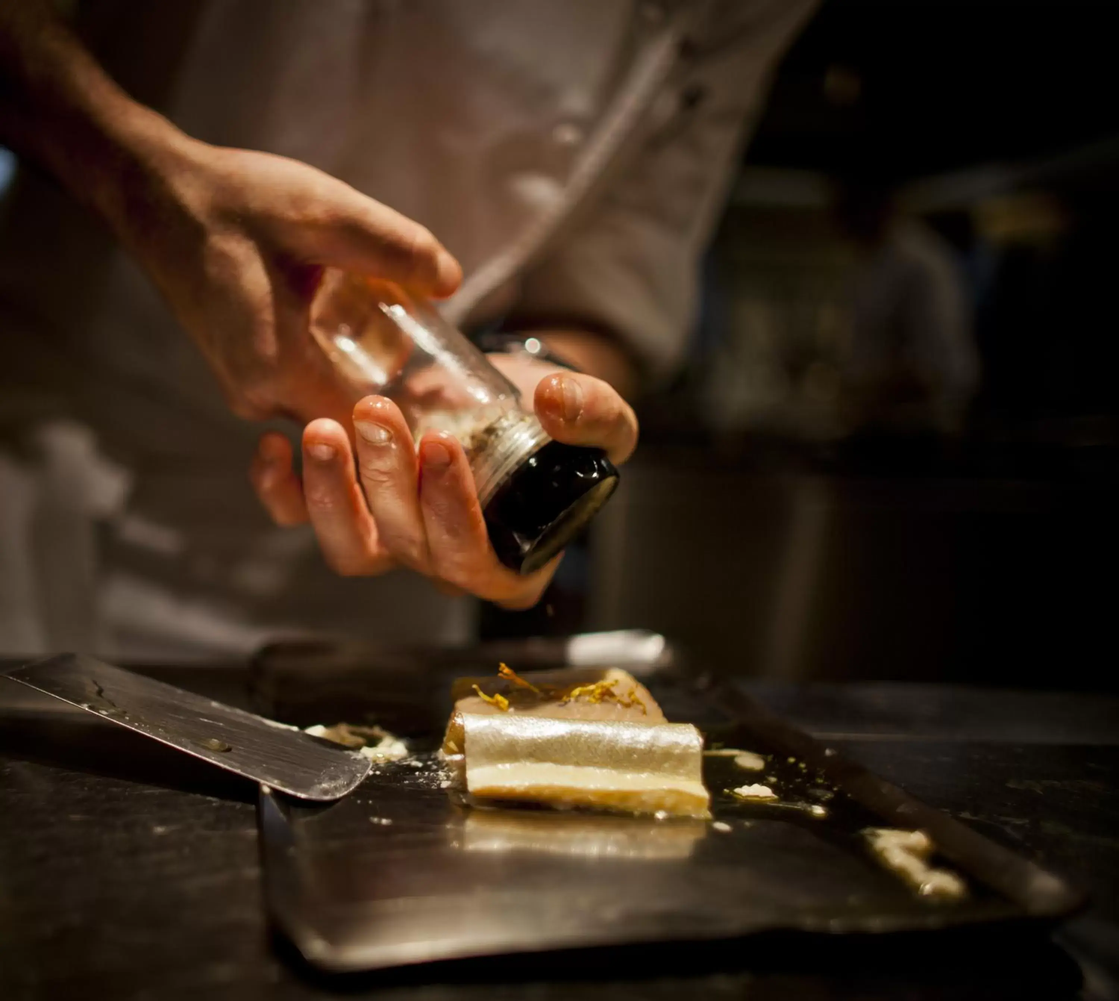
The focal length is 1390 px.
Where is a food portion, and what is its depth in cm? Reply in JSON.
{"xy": [575, 744], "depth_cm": 41.9}
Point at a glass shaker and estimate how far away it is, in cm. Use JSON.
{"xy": [463, 408], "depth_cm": 44.8}
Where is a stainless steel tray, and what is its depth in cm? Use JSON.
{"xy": [595, 863], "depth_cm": 36.8}
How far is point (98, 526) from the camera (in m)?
0.66
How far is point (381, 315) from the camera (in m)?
0.47
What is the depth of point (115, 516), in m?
0.66
